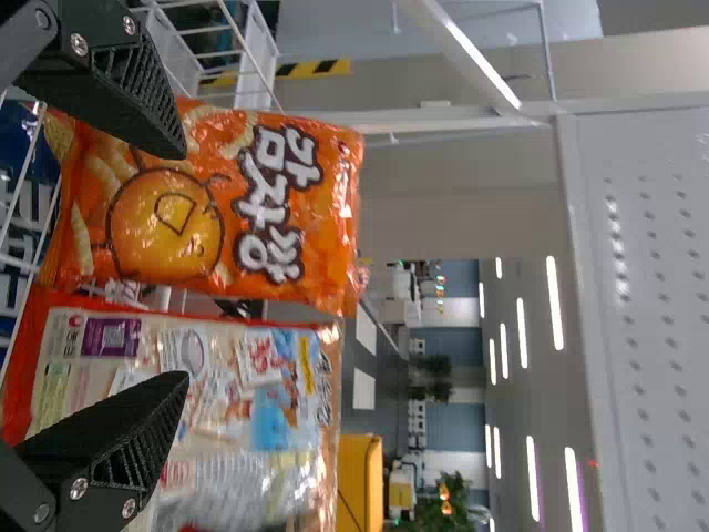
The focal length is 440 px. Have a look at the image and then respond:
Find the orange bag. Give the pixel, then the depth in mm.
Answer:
[212, 205], 300 mm

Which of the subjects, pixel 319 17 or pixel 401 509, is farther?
pixel 401 509

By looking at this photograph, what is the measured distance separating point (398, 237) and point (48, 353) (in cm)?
188.7

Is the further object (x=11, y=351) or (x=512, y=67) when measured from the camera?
(x=512, y=67)

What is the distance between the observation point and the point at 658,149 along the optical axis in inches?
13.48

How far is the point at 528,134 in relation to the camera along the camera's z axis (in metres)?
1.62

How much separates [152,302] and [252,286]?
116 mm

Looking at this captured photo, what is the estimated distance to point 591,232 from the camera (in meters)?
0.33

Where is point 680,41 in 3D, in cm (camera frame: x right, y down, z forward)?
(122.9, -85.1, 165.7)

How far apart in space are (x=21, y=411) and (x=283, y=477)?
152 mm

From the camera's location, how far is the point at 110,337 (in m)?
0.26

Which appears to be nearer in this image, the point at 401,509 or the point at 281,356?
the point at 281,356

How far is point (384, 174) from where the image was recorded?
1.74m

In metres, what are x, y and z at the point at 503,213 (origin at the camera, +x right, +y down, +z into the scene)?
(0.602, -0.210, 1.826)

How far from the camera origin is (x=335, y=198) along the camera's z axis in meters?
0.34

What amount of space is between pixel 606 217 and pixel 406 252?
1.91 metres

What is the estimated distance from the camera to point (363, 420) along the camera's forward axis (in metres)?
6.35

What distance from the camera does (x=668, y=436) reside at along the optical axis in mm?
281
